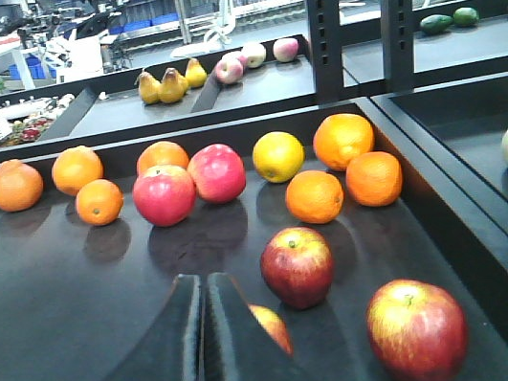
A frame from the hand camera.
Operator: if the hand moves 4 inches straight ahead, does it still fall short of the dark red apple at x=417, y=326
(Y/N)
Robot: Y
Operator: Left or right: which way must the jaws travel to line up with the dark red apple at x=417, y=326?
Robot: right
